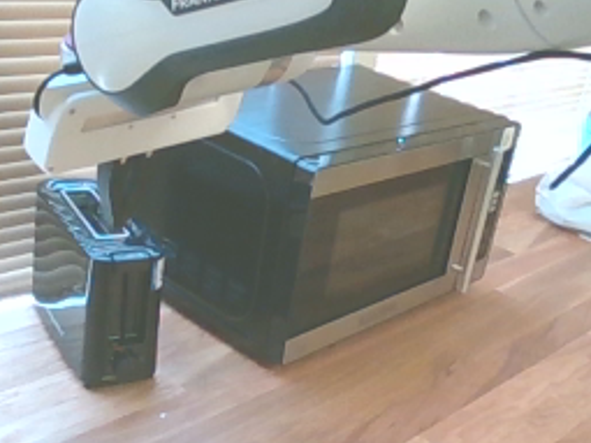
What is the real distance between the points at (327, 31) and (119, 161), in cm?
36.2
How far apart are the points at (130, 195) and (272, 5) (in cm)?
38.2
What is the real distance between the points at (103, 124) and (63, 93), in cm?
4.9
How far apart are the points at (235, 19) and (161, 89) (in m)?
0.08
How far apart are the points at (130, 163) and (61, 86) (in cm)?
12.1
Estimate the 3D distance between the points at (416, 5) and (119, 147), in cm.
37.5
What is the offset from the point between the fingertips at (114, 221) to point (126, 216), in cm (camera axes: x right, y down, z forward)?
1.3, -0.4, -1.1
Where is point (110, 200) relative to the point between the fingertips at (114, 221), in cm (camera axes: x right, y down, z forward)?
0.2, -1.7, -3.1
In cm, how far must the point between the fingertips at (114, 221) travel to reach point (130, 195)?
4.1
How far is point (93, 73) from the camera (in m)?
0.59
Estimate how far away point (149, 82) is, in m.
0.57
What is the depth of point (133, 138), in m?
0.78
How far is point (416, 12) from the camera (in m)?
0.47
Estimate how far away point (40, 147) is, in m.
0.73
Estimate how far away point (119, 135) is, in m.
0.77
